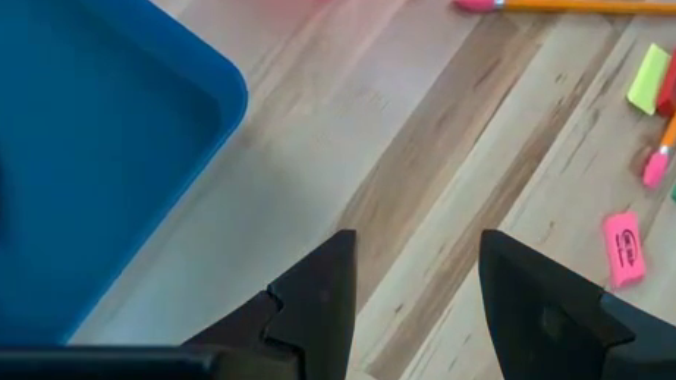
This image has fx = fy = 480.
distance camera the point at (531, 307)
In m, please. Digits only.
0.077
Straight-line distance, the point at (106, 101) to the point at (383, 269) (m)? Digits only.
0.175
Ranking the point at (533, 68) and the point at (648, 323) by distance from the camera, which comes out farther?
point at (533, 68)
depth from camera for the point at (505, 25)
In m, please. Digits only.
0.293
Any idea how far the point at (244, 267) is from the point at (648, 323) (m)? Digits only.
0.228
